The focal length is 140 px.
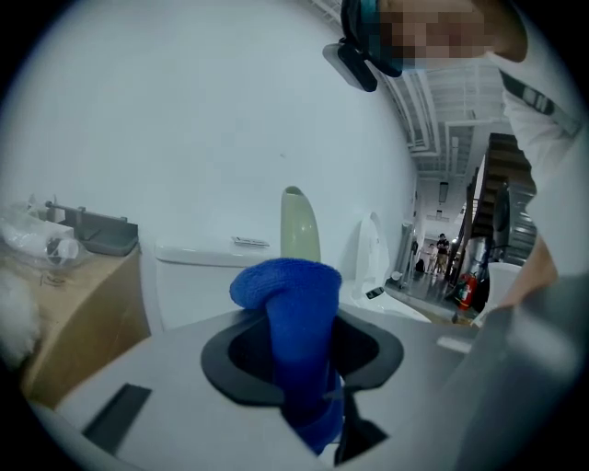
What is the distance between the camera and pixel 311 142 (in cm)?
55.5

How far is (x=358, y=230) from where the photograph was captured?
34.85 inches

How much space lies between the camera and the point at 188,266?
0.19 m

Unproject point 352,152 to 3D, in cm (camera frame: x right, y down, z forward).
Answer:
(34.7, -50.7, 74.2)

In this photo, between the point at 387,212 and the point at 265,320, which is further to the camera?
the point at 387,212

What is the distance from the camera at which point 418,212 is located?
246.4cm

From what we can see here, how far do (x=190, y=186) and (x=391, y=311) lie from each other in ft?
3.83

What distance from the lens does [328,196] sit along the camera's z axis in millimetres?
661

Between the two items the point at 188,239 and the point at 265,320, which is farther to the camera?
the point at 188,239

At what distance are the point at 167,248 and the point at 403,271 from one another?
2450mm

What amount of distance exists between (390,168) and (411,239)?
1.21 meters

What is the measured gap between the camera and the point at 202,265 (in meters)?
0.21

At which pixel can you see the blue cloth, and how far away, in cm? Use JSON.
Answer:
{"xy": [287, 285], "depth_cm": 6.9}

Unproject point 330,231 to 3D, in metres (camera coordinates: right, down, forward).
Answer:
(0.185, -0.018, 0.709)

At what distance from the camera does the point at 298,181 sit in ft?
1.79

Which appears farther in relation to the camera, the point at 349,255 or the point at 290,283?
the point at 349,255

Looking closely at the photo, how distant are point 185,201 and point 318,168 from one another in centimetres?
54.5

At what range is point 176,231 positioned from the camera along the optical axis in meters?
0.33
